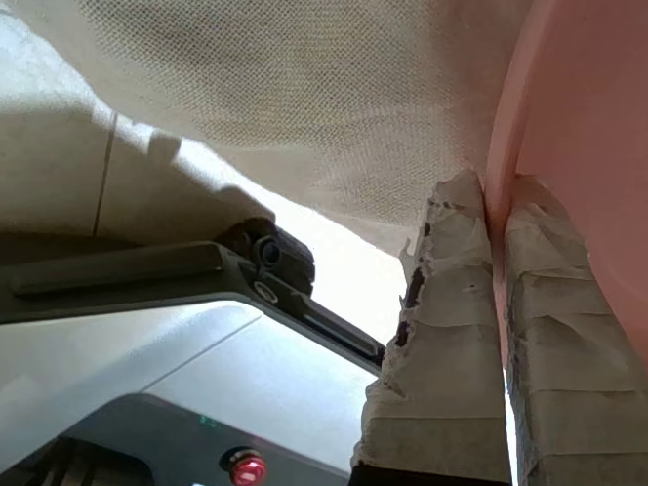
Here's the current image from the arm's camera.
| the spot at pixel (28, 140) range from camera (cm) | 61.1 |
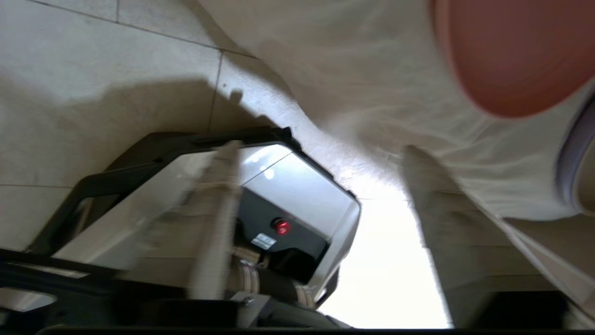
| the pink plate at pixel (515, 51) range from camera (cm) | 23.5 |
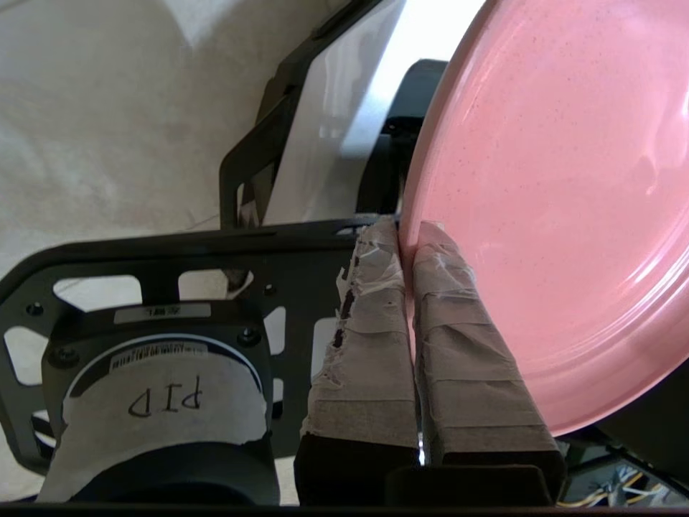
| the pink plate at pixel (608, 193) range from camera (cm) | 18.2 |
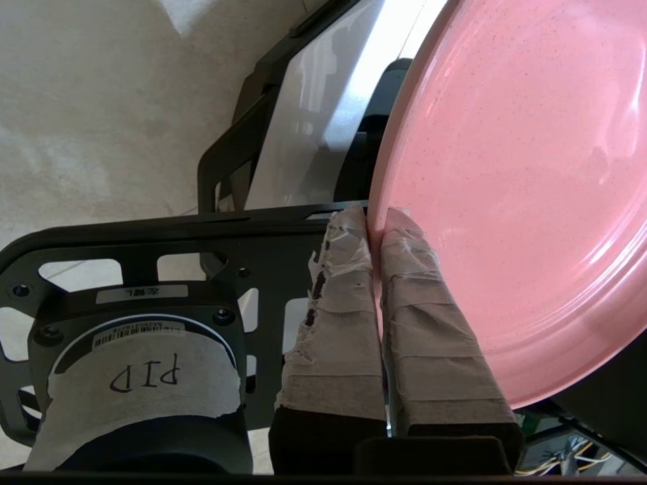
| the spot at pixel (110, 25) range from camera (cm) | 55.7 |
